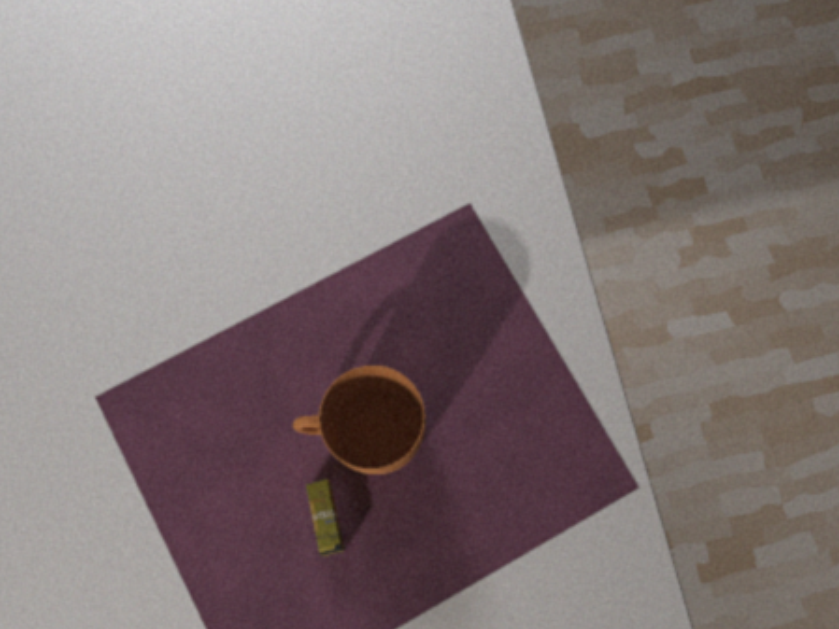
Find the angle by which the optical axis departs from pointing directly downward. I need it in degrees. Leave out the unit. 15
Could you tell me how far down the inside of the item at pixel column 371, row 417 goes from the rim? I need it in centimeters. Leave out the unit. 8.4
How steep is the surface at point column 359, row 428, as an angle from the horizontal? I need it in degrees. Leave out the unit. 0
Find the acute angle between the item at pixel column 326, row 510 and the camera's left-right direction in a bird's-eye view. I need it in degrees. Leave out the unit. 77
